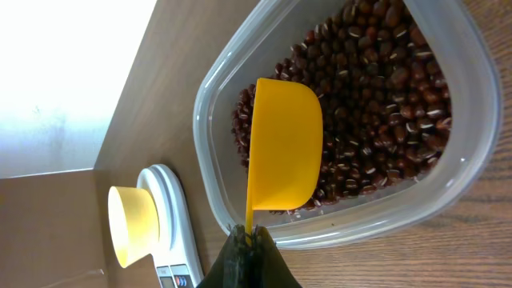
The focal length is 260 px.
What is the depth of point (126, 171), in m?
0.670
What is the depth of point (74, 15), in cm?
42.2
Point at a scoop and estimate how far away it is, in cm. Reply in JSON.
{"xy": [285, 153], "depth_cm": 10.1}
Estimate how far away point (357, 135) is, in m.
0.138
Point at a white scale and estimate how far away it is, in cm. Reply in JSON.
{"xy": [174, 254], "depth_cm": 37.8}
